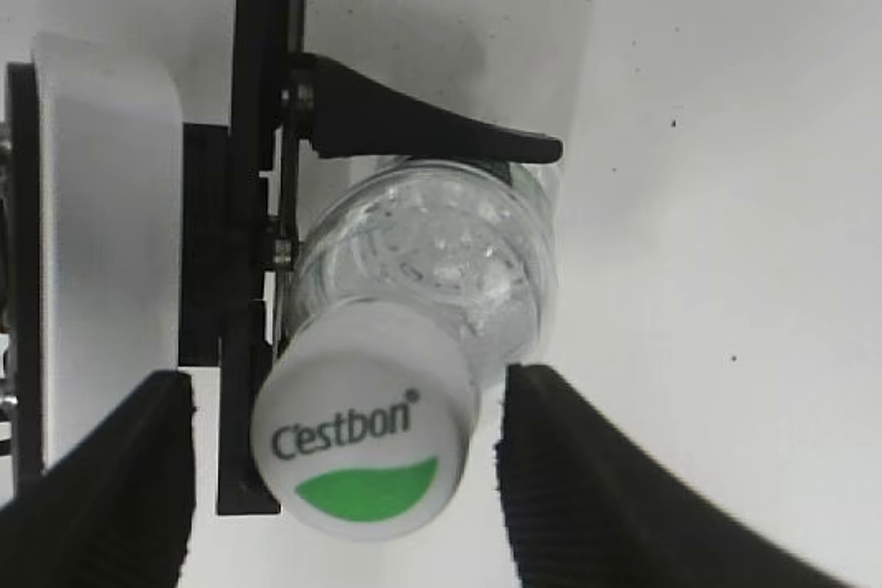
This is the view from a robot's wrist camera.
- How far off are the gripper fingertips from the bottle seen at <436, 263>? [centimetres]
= 5.1
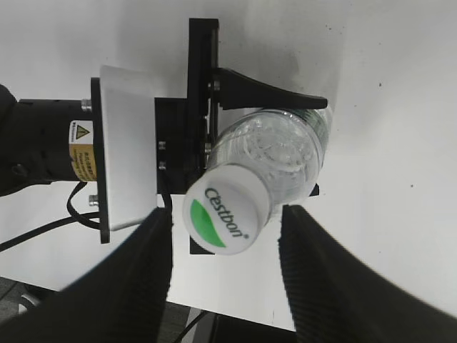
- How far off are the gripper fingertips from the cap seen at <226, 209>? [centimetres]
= 0.8
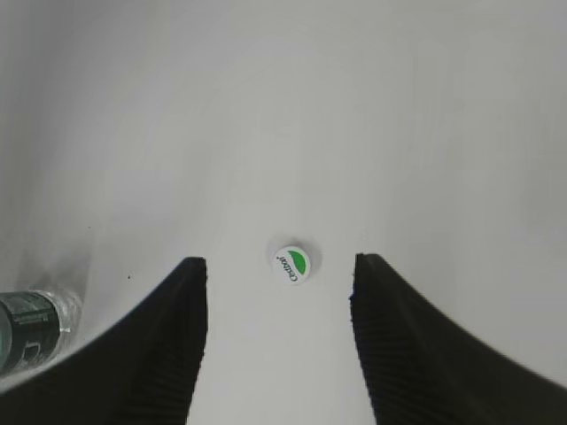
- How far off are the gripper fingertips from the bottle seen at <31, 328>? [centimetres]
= 25.0
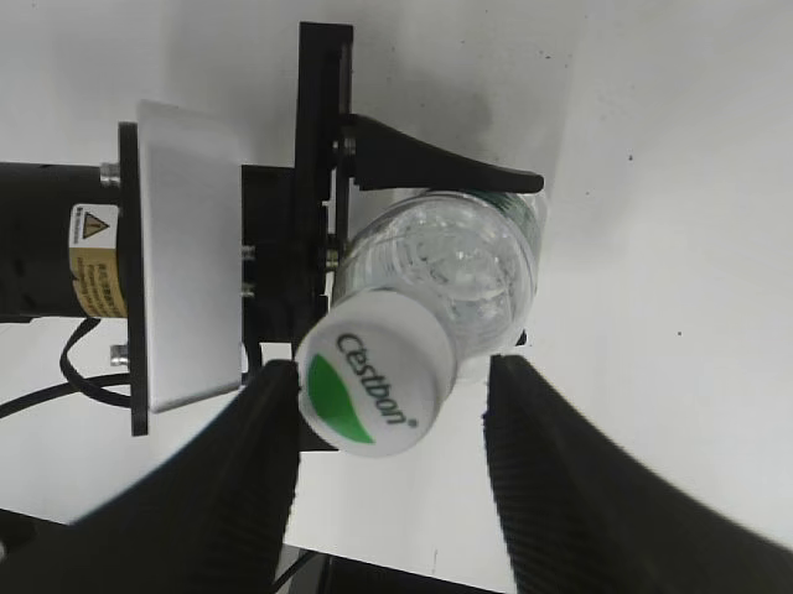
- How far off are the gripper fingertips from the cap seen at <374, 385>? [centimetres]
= 0.8
